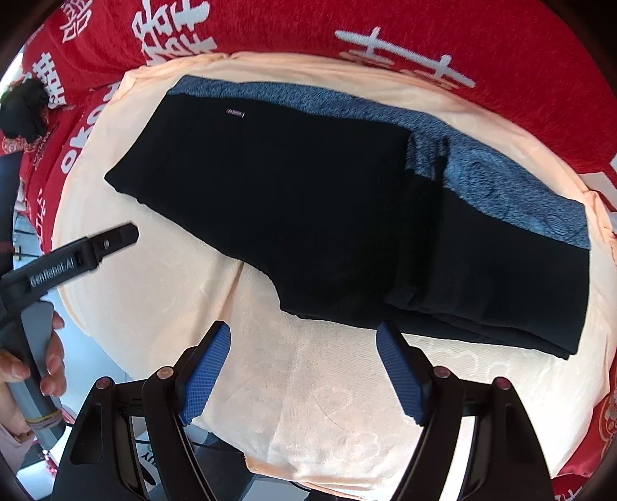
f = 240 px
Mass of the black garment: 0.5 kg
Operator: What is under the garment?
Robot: The garment is lying on a pale peach cloth.
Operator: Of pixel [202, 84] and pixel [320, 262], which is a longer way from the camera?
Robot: I'd go with pixel [202, 84].
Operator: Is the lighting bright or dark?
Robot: Bright
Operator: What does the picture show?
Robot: A gripper with two blue-padded fingers is held above a partly folded dark garment on a pale cloth, with red fabric bearing white lettering around it.
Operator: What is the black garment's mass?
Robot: 0.5 kg
